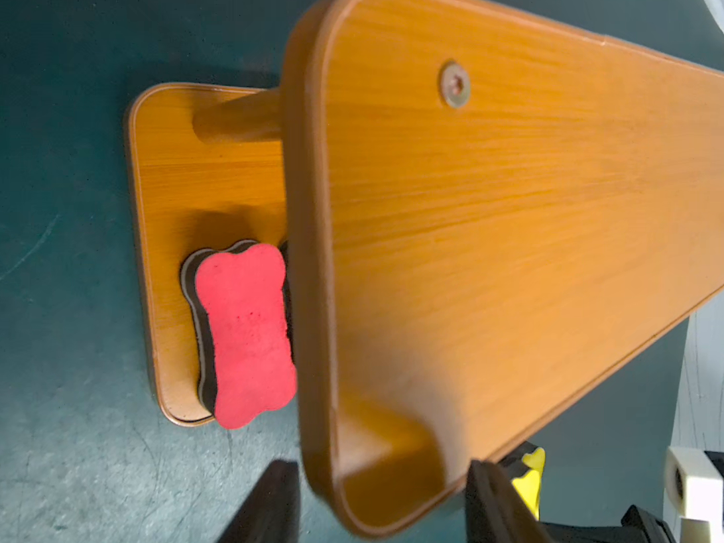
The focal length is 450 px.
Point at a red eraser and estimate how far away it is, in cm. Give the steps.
Position in the image: (235, 280)
Edges: (229, 249), (255, 416)
Size in pixels = √((255 − 229)² + (416 − 249)²) = 169 px
Actual size ≈ 6.8 cm
Depth = focal length × actual size ÷ size in pixels = 450 × 6.8 ÷ 169 = 18.1 cm
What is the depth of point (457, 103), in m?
0.084
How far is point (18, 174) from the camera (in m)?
0.153
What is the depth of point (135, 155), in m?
0.173
